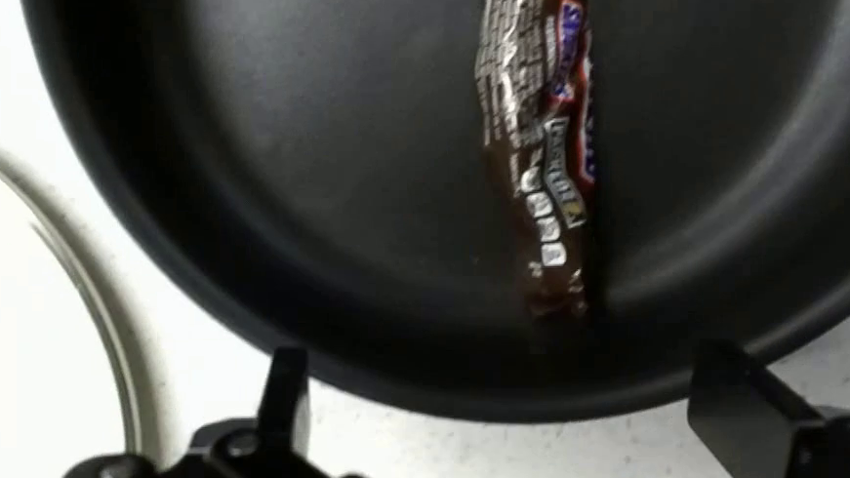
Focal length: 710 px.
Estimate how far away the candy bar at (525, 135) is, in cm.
22.8
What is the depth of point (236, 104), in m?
0.255
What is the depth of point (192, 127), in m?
0.252
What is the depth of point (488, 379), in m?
0.234
